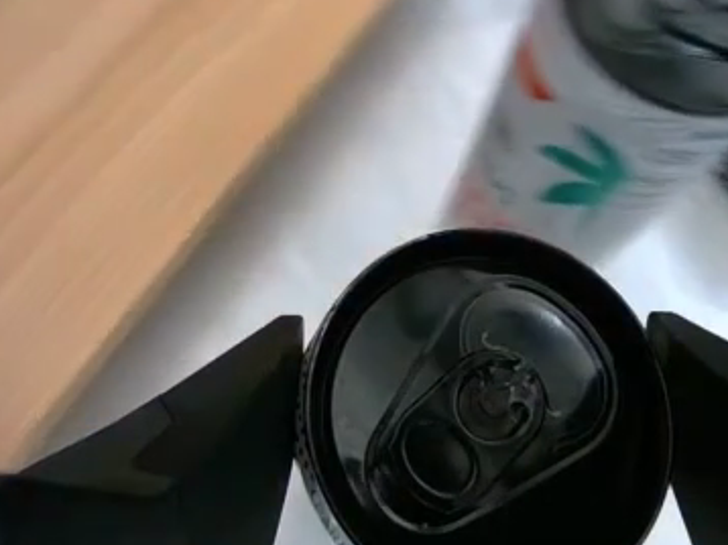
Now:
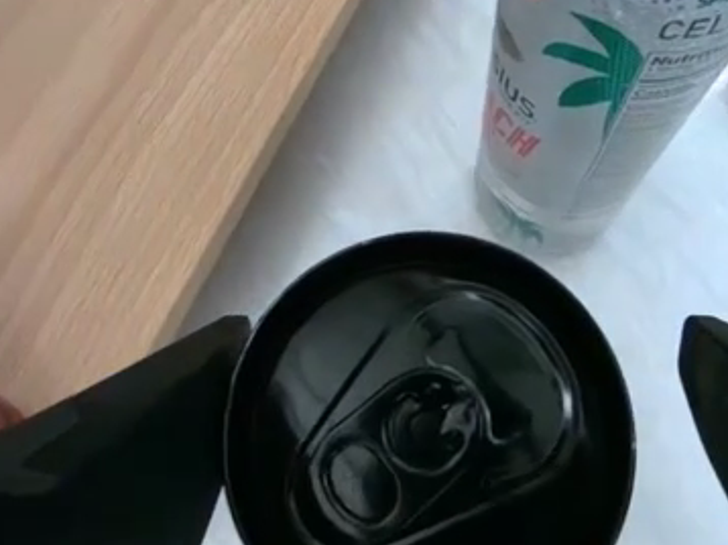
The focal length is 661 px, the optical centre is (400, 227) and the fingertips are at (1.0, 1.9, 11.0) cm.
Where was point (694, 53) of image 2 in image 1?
[672, 177]
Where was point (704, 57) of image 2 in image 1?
[679, 182]
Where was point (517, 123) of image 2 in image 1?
[494, 206]
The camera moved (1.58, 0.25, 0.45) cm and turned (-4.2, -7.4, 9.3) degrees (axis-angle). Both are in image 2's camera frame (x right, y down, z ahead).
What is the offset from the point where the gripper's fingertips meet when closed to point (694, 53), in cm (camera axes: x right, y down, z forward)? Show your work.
Match in image 1: (672, 177)
Lens distortion: small
With the camera's turn undone = (672, 177) rotated by (4.2, 7.4, -9.3) degrees = (764, 69)
Shift in x = 764 - 694 = 70 px
Pixels from centre = 764 - 400 = 364 px
Depth = (focal length · move right - pixels from centre · move ahead) / shift = (661 · 1.58 - 364 · 0.45) / 70 = (1044.38 - 163.8) / 70 = 880.58 / 70 = 12.6 cm
Right of the camera = (x - centre x) · depth / focal length = (694 - 400) · 12.6 / 661 = 5.6 cm
Down from the camera = (y - centre y) · depth / focal length = (53 - 227) · 12.6 / 661 = -3.3 cm
From the fingertips = (right, down, depth) - fingertips = (5.6, -3.3, 12.6) - (1.0, 1.9, 11.0) = (4.6, -5.2, 1.6) cm
Between the fingers? no
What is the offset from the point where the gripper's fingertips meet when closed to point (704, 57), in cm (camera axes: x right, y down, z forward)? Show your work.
Match in image 1: (679, 182)
Lens distortion: small
With the camera's turn undone = (679, 182) rotated by (4.2, 7.4, -9.3) degrees = (773, 73)
Shift in x = 773 - 704 = 69 px
Pixels from centre = 773 - 400 = 373 px
Depth = (focal length · move right - pixels from centre · move ahead) / shift = (661 · 1.58 - 373 · 0.45) / 69 = (1044.38 - 167.85) / 69 = 876.53 / 69 = 12.7 cm
Right of the camera = (x - centre x) · depth / focal length = (704 - 400) · 12.7 / 661 = 5.8 cm
Down from the camera = (y - centre y) · depth / focal length = (57 - 227) · 12.7 / 661 = -3.3 cm
From the fingertips = (right, down, depth) - fingertips = (5.8, -3.3, 12.7) - (1.0, 1.9, 11.0) = (4.8, -5.2, 1.7) cm
Between the fingers? no
